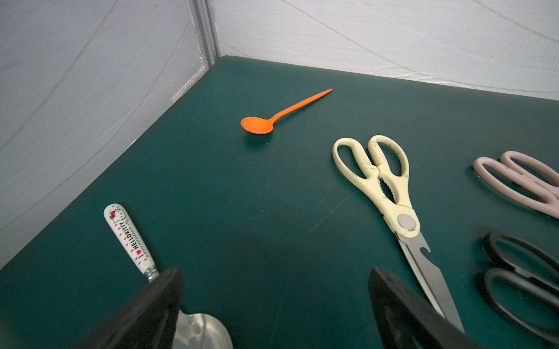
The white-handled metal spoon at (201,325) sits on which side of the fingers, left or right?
Left.
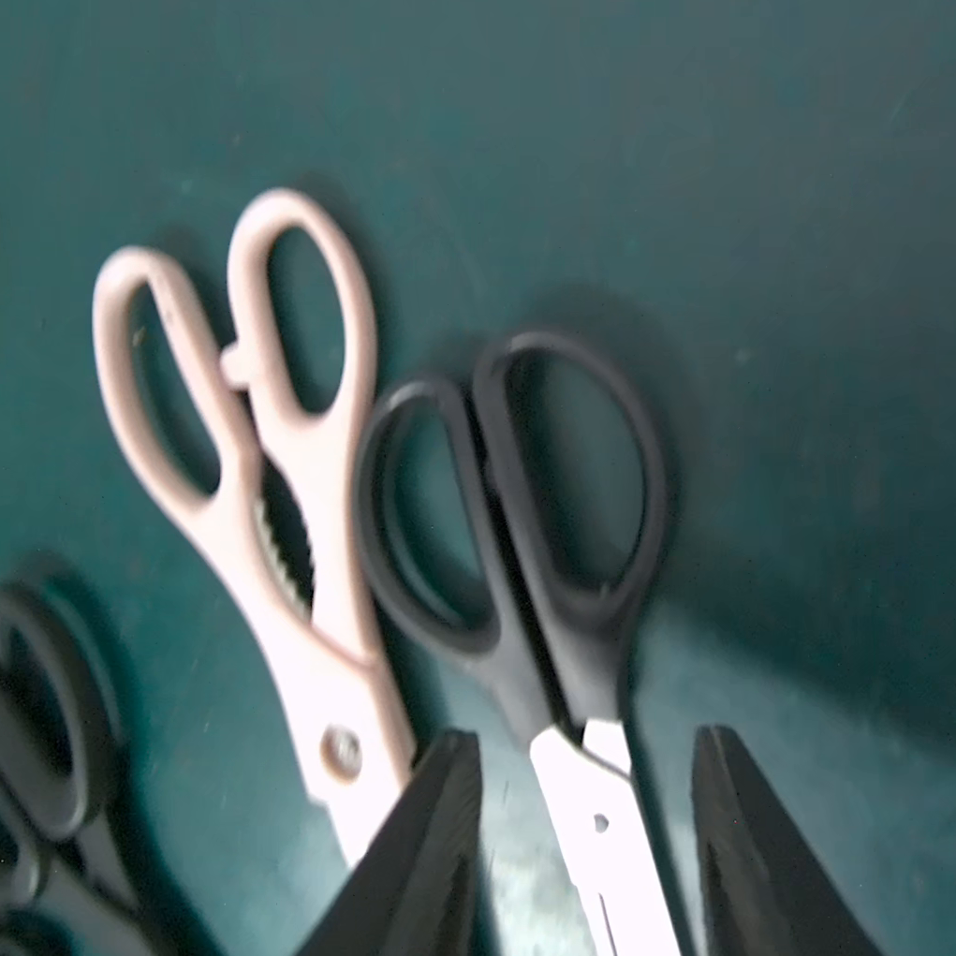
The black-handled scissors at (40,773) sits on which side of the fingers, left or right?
Left.
